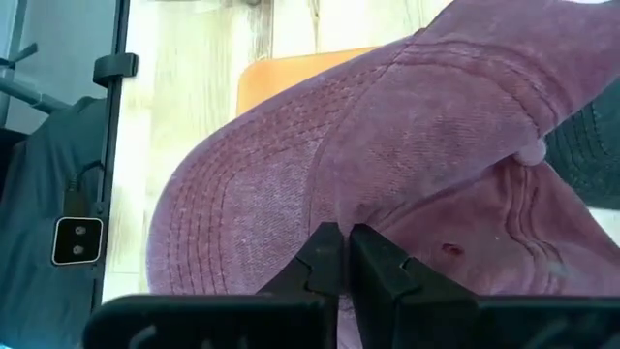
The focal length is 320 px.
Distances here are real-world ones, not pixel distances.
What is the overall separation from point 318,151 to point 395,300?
0.07 metres

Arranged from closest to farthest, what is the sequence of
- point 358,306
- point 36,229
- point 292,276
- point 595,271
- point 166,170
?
point 292,276 < point 358,306 < point 595,271 < point 166,170 < point 36,229

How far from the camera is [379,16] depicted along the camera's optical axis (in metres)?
0.28

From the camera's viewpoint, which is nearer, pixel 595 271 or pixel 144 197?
pixel 595 271

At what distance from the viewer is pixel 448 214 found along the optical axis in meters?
0.11

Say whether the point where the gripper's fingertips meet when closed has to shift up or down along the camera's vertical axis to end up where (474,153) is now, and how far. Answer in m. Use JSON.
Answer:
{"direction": "up", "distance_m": 0.026}

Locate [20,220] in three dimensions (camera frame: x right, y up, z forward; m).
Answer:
(-0.540, -0.079, 0.574)

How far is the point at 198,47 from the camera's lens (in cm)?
33.1

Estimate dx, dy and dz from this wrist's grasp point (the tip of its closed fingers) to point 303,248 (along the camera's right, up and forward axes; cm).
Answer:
(-1.3, 0.0, -2.8)

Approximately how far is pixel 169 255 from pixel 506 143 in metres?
0.13

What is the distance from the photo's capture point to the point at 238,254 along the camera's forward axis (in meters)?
0.12

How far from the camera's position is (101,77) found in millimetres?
354

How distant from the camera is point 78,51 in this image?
63.82 inches

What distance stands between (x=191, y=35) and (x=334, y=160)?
0.30 metres

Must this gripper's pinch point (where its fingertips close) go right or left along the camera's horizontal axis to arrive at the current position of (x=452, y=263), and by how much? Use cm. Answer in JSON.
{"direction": "right", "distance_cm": 4.0}

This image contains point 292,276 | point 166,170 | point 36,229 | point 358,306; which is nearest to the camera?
point 292,276

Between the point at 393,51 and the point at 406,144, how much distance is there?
3.5 centimetres

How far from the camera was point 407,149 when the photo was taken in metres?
0.10

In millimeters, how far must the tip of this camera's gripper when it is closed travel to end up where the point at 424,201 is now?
31

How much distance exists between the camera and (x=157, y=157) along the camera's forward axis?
0.32m

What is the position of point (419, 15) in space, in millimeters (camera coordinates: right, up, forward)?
(94, 141, 272)

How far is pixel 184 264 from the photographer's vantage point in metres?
0.12

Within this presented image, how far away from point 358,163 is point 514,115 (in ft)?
0.17

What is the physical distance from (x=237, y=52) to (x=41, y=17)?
218.8cm

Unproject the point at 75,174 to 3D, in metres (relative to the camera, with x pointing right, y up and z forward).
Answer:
(-0.246, 0.004, 0.321)

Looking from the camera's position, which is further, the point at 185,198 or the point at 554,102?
the point at 185,198

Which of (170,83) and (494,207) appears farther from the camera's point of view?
(170,83)
